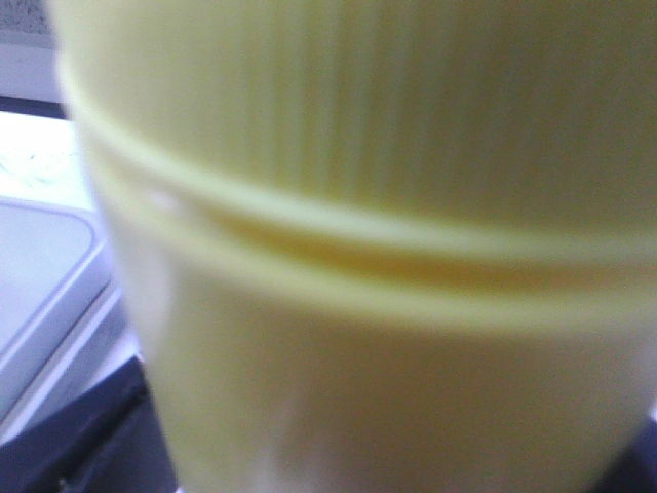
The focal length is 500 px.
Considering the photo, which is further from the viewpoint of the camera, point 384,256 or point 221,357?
point 384,256

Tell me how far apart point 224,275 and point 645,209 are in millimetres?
123

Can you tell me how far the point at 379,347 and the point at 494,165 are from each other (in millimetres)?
61

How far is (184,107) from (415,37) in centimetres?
8.5

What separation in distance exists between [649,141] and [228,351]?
122mm

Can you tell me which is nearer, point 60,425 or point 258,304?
point 60,425

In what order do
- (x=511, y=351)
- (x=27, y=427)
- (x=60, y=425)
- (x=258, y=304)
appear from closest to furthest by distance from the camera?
(x=60, y=425) → (x=511, y=351) → (x=258, y=304) → (x=27, y=427)

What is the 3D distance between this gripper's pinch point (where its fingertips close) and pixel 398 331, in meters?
0.017

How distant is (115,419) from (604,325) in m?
0.117

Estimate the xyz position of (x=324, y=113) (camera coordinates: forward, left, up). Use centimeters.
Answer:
(14.6, 0.0, 3.5)

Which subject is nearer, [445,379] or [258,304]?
[445,379]

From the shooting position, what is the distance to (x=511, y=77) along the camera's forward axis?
12.6 cm

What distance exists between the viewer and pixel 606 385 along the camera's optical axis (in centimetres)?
12.3

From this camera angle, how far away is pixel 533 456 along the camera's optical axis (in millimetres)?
93

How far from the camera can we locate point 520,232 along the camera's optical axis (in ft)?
0.482

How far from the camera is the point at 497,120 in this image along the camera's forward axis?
0.435 ft

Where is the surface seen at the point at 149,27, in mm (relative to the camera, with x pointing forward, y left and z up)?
(167, 58, 68)

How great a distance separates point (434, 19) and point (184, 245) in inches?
4.03

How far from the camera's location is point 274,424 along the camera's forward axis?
103 mm

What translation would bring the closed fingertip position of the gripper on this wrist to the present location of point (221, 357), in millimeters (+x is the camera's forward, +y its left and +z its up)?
(5, 28, 3)

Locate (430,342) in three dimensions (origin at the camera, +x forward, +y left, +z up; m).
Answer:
(0.113, -0.023, -0.024)

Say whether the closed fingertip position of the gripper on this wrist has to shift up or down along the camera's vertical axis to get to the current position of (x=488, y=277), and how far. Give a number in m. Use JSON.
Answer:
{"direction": "up", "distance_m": 0.020}

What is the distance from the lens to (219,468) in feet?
0.333

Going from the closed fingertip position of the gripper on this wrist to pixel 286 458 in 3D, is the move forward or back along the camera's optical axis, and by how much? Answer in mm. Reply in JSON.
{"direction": "back", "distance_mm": 22}

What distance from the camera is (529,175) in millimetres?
140

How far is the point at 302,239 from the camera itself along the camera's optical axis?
0.157 meters

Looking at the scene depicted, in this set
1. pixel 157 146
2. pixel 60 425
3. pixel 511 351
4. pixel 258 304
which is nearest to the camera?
pixel 60 425
